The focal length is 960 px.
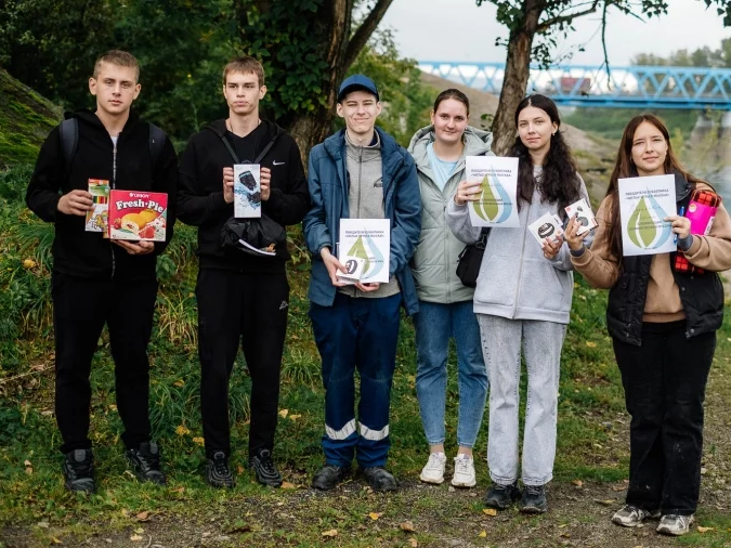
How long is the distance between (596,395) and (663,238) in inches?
140

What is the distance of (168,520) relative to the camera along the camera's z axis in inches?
178

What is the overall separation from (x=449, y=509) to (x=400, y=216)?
149 centimetres

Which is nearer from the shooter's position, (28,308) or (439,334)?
(439,334)

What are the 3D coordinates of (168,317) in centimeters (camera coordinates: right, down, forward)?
(-141, 31, 692)

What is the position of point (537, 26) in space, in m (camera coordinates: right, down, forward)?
(1.61, -2.32, 8.97)

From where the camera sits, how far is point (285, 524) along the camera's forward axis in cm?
452

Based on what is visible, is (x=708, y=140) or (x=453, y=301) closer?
(x=453, y=301)

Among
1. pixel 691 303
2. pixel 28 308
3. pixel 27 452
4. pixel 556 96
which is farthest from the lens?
pixel 556 96

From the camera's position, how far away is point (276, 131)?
472cm

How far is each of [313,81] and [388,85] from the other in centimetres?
880

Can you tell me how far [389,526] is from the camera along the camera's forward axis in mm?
4577

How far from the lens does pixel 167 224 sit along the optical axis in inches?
181

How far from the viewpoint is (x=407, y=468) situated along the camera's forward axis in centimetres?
540

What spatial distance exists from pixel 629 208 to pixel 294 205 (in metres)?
1.58

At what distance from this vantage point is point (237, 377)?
653 centimetres

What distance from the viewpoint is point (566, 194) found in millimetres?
4530

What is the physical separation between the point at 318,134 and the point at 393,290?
392 centimetres

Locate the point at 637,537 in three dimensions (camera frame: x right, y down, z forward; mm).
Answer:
(1280, 1242, 4500)

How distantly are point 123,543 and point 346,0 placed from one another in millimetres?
5282

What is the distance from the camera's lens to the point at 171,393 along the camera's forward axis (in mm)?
6016

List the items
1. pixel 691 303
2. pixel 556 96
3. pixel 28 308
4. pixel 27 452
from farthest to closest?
pixel 556 96, pixel 28 308, pixel 27 452, pixel 691 303
